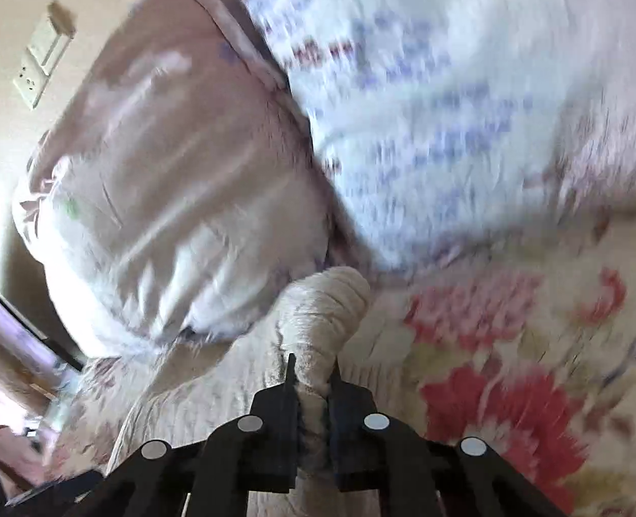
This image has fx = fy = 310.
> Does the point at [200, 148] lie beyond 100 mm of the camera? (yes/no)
yes
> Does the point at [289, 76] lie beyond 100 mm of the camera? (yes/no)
yes
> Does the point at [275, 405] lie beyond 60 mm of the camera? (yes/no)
yes
